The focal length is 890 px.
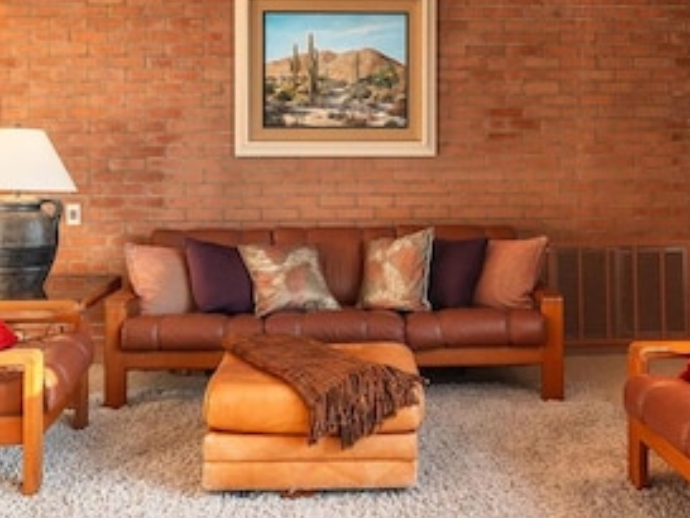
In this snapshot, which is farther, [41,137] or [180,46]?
[180,46]

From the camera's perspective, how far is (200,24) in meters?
5.23

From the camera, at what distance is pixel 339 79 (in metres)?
5.28

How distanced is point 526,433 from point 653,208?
6.78ft

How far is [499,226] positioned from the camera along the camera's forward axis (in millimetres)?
5254

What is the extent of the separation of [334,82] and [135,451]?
8.21 feet

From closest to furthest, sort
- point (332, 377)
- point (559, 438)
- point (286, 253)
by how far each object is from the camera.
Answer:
point (332, 377) < point (559, 438) < point (286, 253)

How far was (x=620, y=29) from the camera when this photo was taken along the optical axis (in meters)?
5.30

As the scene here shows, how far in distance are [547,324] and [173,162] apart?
238 cm

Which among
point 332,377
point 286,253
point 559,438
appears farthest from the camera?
point 286,253

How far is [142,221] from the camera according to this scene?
5340 mm

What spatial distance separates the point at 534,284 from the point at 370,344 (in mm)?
1174

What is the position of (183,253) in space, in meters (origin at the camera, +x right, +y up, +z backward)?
(-0.87, 0.03, -4.81)

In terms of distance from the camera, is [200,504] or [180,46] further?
[180,46]

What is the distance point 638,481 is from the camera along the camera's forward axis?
3359 millimetres

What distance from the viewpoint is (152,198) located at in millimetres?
5322

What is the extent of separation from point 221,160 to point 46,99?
3.56 ft

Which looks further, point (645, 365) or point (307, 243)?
point (307, 243)

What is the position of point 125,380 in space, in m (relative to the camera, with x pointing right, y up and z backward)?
(-1.09, -0.60, -4.49)

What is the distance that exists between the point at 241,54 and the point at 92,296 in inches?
67.1

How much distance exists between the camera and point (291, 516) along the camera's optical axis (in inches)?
124

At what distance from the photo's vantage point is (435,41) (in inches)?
206

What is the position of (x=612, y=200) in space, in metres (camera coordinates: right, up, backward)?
(1.65, 0.36, -5.40)
